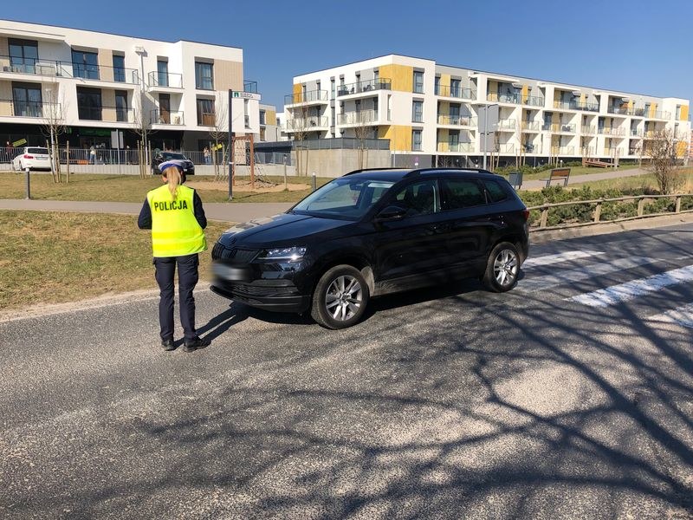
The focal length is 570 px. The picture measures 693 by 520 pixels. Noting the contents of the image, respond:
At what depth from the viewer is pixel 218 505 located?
119 inches

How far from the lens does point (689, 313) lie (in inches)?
270

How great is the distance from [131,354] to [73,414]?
1.27 meters

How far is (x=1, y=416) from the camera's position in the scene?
4031 mm

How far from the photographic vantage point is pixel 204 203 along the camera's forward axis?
1973 centimetres

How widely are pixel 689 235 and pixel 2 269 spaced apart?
15.1m

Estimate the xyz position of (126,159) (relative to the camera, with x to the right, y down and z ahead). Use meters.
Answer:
(-14.98, -6.86, 38.62)

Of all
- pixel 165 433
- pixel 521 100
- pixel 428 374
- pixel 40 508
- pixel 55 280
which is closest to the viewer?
pixel 40 508

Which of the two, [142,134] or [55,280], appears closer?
[55,280]

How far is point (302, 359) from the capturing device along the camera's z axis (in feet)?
17.1

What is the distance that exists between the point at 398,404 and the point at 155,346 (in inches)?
103

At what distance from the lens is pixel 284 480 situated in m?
3.25

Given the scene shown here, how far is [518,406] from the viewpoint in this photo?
4.24m

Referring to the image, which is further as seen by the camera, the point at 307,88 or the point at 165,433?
the point at 307,88

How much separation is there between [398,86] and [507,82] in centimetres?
1611

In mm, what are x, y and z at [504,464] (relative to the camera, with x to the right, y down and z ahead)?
(958, 1242, 3445)

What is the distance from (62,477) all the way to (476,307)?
5.05 meters

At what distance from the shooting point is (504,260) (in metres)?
7.83

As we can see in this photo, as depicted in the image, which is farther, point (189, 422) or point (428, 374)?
point (428, 374)

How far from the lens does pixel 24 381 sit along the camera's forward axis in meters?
4.65

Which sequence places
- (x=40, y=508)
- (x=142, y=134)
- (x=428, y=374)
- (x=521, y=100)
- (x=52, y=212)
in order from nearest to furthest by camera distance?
(x=40, y=508) < (x=428, y=374) < (x=52, y=212) < (x=142, y=134) < (x=521, y=100)

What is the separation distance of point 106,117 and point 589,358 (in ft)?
148

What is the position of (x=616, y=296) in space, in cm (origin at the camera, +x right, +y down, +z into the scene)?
(362, 49, 762)
